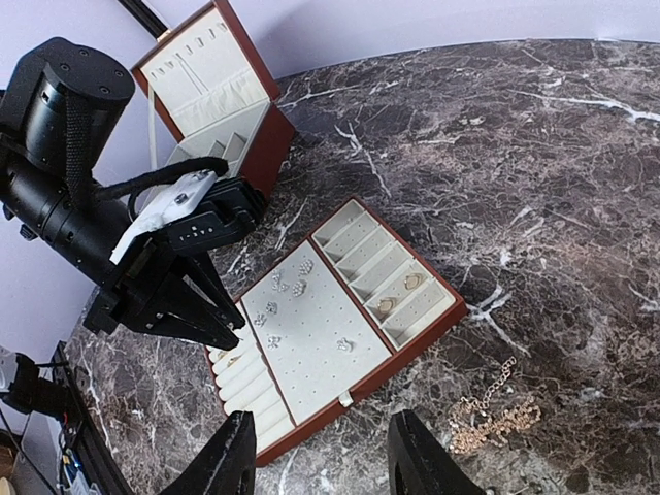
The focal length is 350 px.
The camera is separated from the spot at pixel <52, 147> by 14.9 cm.
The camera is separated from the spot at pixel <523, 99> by 30.8 cm.
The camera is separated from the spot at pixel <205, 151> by 57.9 cm.
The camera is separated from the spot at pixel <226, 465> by 6.9 cm.
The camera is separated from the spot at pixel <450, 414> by 20.8 cm.
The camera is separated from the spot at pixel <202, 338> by 23.8 cm.
